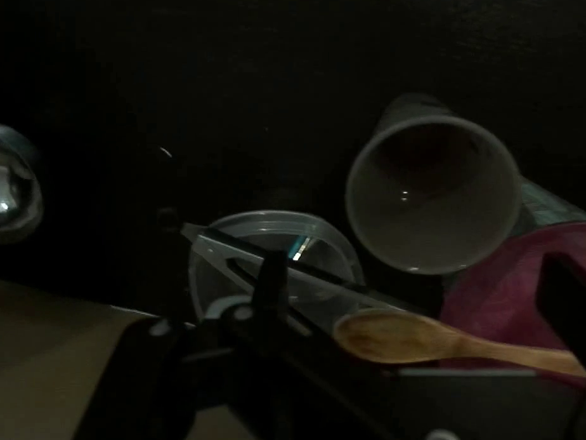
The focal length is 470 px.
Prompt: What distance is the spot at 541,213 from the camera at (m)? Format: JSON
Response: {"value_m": 0.401}

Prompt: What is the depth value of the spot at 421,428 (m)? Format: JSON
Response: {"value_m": 0.070}

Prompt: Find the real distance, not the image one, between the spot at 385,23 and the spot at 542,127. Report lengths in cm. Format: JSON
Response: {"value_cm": 16.4}

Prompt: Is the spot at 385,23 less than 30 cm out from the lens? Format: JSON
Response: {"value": false}

